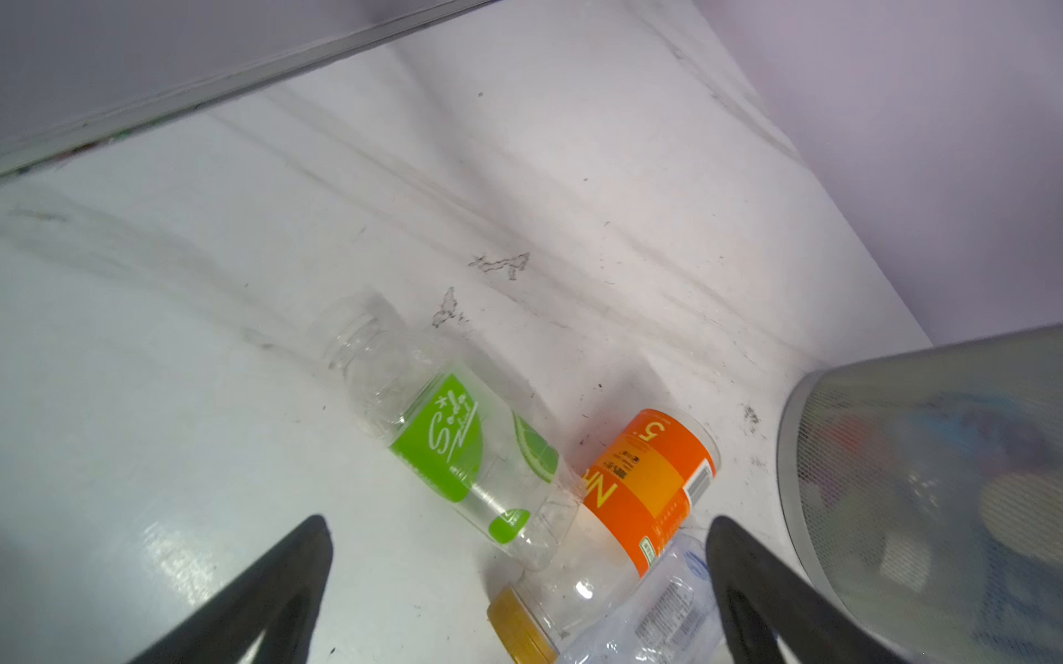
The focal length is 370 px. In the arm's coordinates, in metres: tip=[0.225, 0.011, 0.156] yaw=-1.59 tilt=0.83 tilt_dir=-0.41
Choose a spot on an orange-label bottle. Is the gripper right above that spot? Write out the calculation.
Orange-label bottle: at (648, 480)
Where the gripper would land: (451, 495)
Error right in the image ≈ 0.111 m
Error up in the image ≈ 0.002 m
Image right, in the arm's axes = (cos(yaw), sin(yaw)) = (cos(-1.59), sin(-1.59)) = (-0.019, -1.000)
Image up, in the arm's axes = (-sin(yaw), cos(yaw)) = (1.000, -0.019)
Move = error right · image right + error up · image up = 0.111 · (-0.019, -1.000) + 0.002 · (1.000, -0.019) = (0.000, -0.111) m
Target = tip + move = (0.225, 0.011) + (0.000, -0.111) = (0.225, -0.100) m
Distance to move = √(0.000² + (-0.111)²) = 0.111 m
Lined up (within 0.02 m)? 0.111 ≥ 0.02, so no
